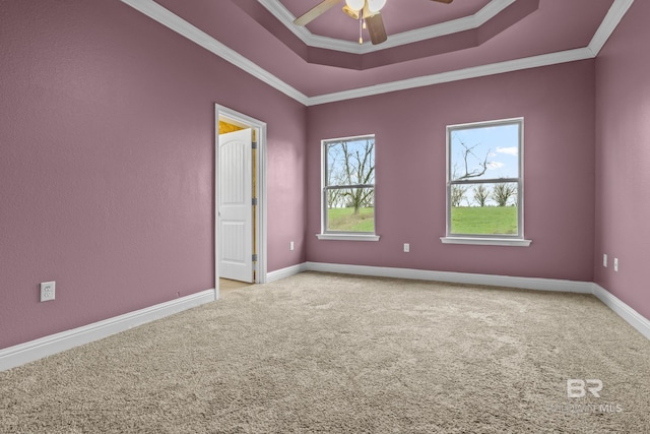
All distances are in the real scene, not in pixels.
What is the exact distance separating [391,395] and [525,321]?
5.69ft

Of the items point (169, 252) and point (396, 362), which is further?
point (169, 252)

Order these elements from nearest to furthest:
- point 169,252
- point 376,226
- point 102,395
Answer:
point 102,395, point 169,252, point 376,226

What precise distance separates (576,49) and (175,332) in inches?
191

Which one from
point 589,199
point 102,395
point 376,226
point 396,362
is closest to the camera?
point 102,395

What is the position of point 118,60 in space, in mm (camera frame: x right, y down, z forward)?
(-1605, -1214, 2535)

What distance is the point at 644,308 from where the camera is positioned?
8.00 feet

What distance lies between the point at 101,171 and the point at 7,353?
1.26 meters

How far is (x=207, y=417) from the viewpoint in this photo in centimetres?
144

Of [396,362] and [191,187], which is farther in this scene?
[191,187]

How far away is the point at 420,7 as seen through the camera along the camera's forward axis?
3.27 m

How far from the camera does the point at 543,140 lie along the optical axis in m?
3.77

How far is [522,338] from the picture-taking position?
2346 millimetres

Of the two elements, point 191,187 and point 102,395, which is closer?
point 102,395

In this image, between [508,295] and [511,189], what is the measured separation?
1.30m

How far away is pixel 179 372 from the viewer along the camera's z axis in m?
1.86

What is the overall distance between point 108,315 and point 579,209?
4.70 metres

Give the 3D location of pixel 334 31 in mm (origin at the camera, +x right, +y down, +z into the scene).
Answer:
(110, -2115, 3717)

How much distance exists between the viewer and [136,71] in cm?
267

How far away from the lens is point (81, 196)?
2297 mm

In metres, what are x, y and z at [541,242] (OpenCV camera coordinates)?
(2.53, 0.30, 3.81)

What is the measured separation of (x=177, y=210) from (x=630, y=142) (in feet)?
13.0

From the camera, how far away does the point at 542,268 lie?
12.5 ft
